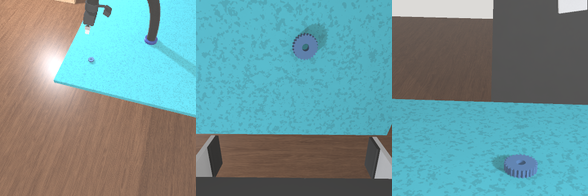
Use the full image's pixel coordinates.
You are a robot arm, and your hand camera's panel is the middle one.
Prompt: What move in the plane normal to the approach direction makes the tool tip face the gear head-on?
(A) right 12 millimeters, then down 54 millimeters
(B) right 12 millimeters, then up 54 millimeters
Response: (B) right 12 millimeters, then up 54 millimeters

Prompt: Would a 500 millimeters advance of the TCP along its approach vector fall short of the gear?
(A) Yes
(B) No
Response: (B) No

